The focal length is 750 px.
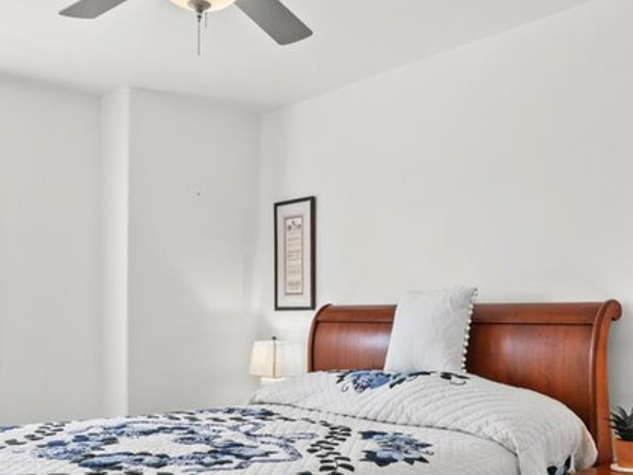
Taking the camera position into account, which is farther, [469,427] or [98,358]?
[98,358]

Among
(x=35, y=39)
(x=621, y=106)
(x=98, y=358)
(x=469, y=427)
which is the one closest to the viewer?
(x=469, y=427)

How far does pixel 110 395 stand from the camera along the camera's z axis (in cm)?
433

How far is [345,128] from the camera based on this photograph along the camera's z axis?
431 centimetres

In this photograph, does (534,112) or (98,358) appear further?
(98,358)

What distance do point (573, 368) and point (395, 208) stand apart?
55.4 inches

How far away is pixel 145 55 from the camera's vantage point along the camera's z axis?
3.88 meters

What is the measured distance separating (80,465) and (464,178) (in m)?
2.24

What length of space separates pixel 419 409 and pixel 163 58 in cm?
224

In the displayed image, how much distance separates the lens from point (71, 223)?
4447 millimetres

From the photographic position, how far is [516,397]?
8.80 ft

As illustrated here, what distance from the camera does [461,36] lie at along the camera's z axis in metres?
3.57

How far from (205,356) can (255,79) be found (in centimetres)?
164

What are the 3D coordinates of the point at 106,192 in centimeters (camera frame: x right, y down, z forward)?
(-123, -24, 455)

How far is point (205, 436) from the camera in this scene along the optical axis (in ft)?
8.44

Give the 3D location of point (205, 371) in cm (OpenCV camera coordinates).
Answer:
(-67, 83, 452)

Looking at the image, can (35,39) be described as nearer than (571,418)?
No

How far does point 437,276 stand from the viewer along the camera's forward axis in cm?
366

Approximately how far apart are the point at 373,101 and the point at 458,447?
7.49ft

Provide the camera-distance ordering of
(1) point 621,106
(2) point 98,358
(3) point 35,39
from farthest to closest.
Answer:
1. (2) point 98,358
2. (3) point 35,39
3. (1) point 621,106

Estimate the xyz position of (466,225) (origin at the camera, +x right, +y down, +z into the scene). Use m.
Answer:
(0.72, -0.05, 3.56)

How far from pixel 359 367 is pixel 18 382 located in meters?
1.91

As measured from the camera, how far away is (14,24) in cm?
352
